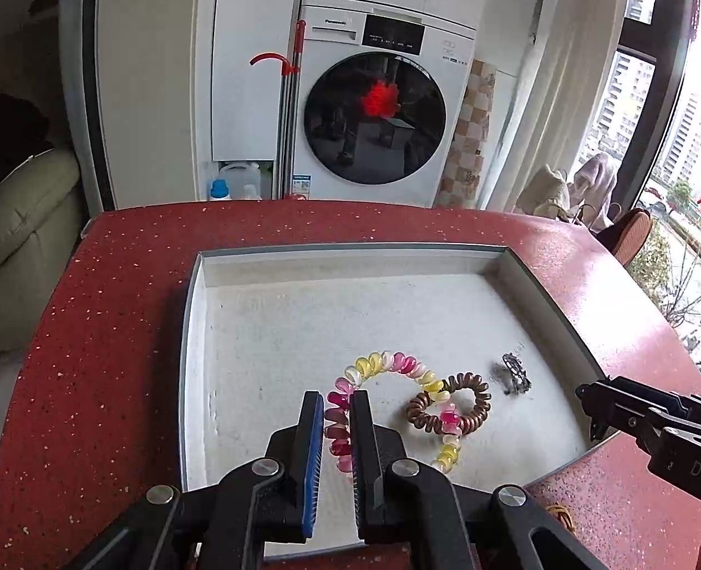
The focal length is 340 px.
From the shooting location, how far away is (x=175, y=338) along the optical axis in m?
0.225

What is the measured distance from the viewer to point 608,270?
16.42 inches

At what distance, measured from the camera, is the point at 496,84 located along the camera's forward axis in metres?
1.167

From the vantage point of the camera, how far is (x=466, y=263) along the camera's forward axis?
0.320 meters

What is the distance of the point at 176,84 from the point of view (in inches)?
25.05

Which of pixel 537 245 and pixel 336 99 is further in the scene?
pixel 336 99

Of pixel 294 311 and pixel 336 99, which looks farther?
pixel 336 99

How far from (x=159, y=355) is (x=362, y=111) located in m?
1.063

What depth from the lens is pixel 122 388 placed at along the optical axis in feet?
0.605

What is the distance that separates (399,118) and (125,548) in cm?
123.8

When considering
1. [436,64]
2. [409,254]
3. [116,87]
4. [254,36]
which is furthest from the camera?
[436,64]

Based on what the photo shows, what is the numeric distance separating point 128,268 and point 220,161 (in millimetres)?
976

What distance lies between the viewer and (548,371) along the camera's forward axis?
0.805ft

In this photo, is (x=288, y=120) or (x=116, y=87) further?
(x=288, y=120)

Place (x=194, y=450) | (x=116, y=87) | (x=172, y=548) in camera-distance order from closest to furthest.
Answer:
(x=172, y=548) → (x=194, y=450) → (x=116, y=87)

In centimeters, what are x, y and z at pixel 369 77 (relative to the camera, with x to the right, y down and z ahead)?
(6.6, -67.7, 96.7)

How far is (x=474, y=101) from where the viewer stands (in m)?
1.124

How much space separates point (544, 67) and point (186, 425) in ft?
4.407

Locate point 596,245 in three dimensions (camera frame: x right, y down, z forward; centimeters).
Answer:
(41.8, -7.6, 47.1)

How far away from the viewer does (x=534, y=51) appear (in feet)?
3.466

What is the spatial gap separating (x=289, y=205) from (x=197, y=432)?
0.283m

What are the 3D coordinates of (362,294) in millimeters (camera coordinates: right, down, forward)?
(10, 8, 282)

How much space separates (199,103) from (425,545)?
100.8 centimetres
